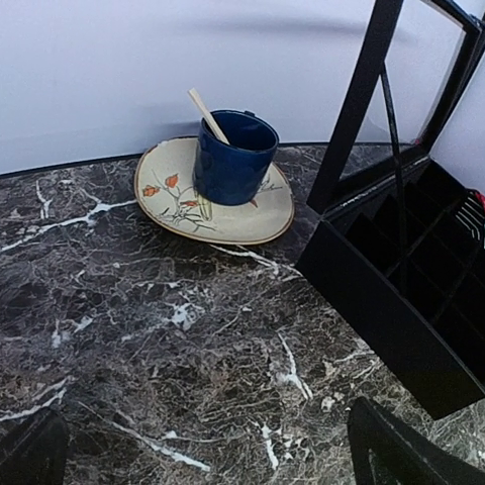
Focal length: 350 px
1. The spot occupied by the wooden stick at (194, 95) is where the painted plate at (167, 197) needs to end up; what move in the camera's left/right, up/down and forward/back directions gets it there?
right: 3.3 centimetres; up: 10.8 centimetres; back: 4.8 centimetres
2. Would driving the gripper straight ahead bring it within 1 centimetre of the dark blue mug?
no
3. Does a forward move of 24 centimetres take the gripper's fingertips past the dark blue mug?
no
